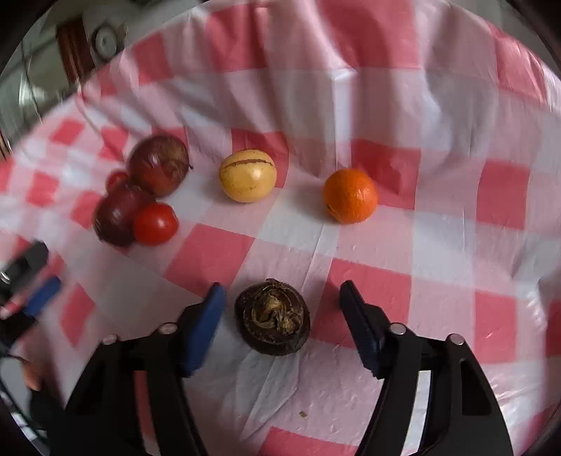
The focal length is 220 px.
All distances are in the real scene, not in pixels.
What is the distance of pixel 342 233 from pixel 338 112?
0.280 ft

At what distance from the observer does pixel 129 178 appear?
0.163m

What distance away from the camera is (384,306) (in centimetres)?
11.6

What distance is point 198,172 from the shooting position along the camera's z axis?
215 mm

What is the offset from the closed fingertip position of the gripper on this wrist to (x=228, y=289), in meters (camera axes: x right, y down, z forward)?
(-0.036, 0.000, 0.006)

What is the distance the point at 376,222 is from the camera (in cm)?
15.4

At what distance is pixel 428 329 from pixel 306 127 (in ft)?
0.531

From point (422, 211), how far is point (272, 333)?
0.143m

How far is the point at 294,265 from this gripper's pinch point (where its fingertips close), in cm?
2.1

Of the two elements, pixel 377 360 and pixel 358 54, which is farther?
pixel 358 54

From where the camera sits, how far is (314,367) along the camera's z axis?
100 millimetres

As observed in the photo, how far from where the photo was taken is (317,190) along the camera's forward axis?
0.594ft

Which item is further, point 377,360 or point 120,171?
point 120,171

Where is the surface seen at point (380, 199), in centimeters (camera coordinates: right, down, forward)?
(8.1, -2.8, 16.1)

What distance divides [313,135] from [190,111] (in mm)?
123

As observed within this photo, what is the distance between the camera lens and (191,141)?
199mm

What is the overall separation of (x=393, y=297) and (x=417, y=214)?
7.3cm

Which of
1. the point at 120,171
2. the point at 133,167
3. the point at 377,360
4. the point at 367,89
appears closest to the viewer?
the point at 377,360

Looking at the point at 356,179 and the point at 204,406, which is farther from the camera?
the point at 356,179

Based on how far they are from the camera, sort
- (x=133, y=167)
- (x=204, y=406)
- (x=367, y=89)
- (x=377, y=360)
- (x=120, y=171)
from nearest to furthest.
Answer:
1. (x=377, y=360)
2. (x=204, y=406)
3. (x=367, y=89)
4. (x=133, y=167)
5. (x=120, y=171)

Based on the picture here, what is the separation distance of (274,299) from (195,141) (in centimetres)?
17.9

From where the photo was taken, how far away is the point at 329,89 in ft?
0.367

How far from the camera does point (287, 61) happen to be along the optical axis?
10.6cm

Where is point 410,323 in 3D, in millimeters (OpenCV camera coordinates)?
(78, 54, 105)

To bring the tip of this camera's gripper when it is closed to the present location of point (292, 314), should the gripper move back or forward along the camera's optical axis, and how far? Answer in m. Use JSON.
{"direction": "back", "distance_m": 0.029}

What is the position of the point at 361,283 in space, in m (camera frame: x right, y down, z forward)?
(0.050, 0.032, 0.127)

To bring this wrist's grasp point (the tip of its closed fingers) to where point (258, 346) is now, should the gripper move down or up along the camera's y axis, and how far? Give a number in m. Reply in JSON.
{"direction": "down", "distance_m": 0.021}
